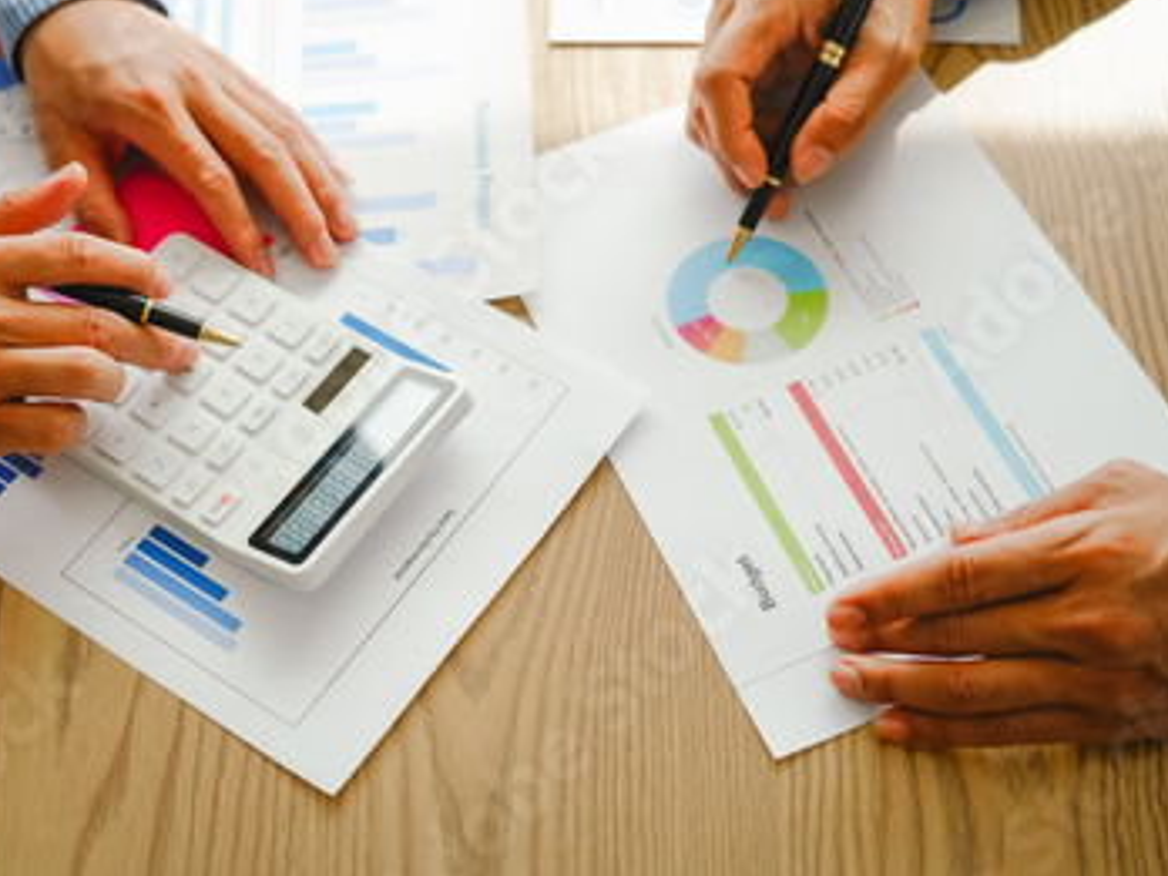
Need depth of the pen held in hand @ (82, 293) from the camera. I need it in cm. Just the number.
66.2

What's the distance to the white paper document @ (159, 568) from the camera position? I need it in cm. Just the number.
63.9

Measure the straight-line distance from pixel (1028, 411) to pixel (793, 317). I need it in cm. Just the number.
9.2

